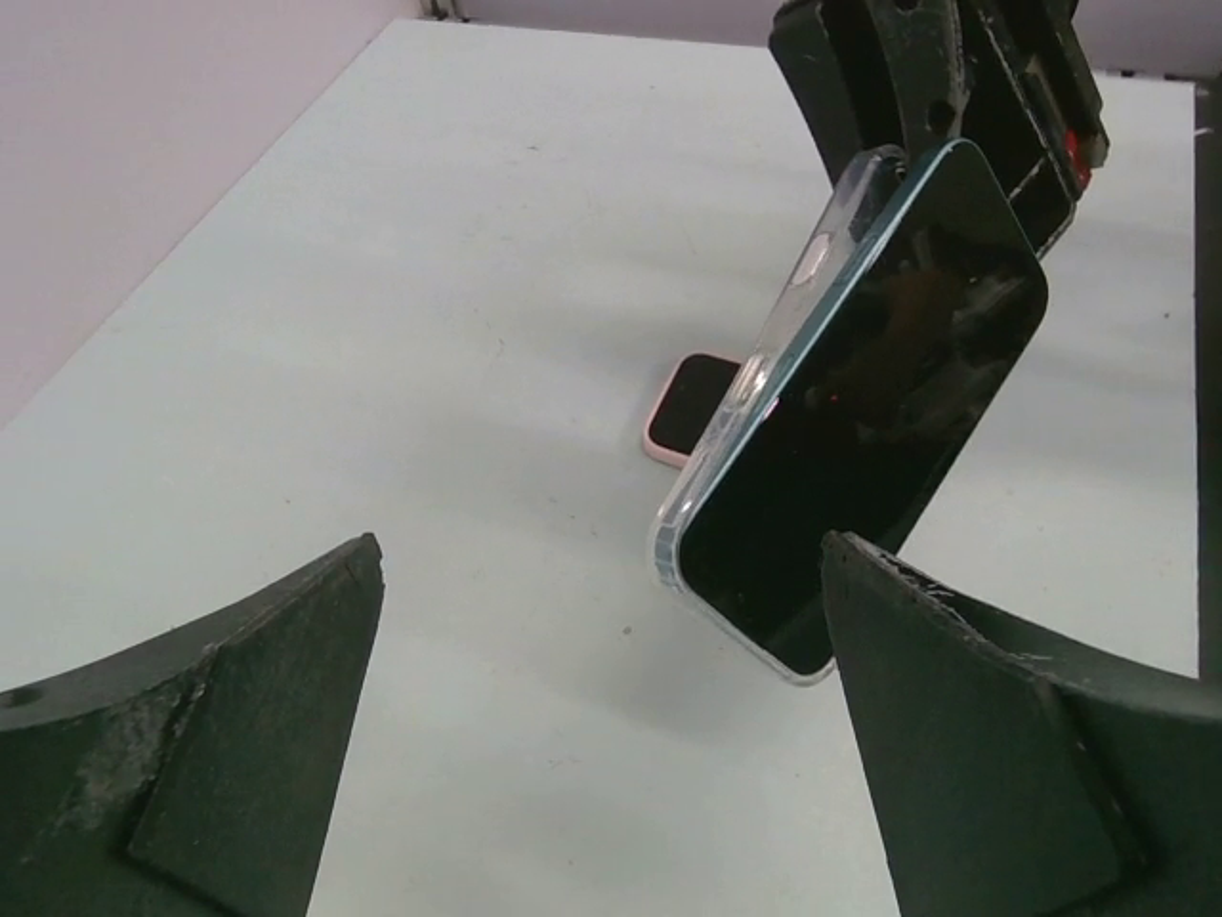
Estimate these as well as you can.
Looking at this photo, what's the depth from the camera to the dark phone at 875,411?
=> roughly 195 millimeters
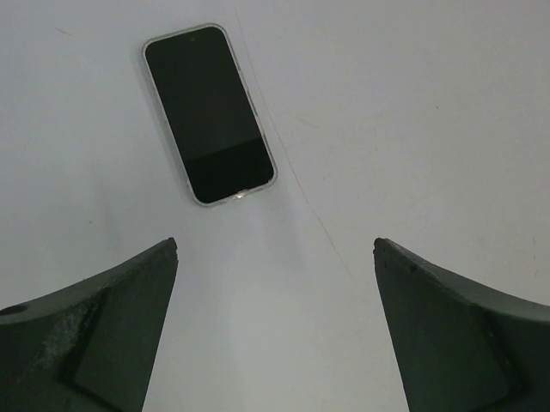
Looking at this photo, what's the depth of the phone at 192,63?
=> roughly 283 millimeters
